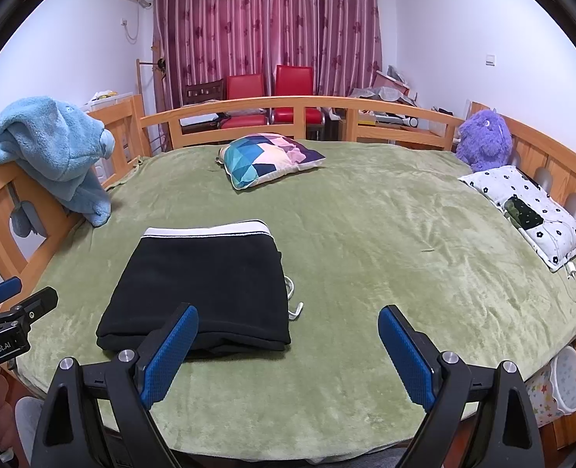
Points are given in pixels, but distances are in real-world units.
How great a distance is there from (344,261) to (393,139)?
1009 millimetres

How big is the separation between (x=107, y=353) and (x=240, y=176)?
627 millimetres

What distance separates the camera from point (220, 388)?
27.9 centimetres

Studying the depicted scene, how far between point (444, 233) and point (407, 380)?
621mm

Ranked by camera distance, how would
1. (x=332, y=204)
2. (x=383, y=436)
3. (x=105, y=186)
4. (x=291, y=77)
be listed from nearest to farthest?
(x=383, y=436), (x=332, y=204), (x=105, y=186), (x=291, y=77)

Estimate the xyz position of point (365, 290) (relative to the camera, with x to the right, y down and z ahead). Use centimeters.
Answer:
(14.5, 10.6, 42.6)

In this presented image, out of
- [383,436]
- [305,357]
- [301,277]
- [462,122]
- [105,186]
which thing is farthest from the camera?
[462,122]

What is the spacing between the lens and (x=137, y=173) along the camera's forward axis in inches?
38.73

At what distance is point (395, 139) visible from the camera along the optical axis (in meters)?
1.170

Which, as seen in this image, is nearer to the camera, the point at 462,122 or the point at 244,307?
the point at 244,307

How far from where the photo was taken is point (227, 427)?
0.760 feet

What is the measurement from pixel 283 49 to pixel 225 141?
60.52 inches

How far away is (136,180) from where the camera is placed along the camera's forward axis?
930 mm

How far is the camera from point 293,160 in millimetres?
826

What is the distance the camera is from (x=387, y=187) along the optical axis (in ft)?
2.588

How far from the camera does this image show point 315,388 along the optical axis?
11.15 inches

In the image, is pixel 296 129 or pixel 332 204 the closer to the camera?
pixel 332 204

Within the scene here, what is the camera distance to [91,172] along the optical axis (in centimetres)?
64.0

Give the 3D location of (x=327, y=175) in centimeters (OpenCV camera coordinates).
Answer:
(14.5, -21.4, 85.4)

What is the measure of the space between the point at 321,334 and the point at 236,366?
5.64 inches

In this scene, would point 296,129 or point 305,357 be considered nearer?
point 305,357

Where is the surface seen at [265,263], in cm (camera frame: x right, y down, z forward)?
(-4.0, 5.1, 41.2)

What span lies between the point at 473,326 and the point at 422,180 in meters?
0.694
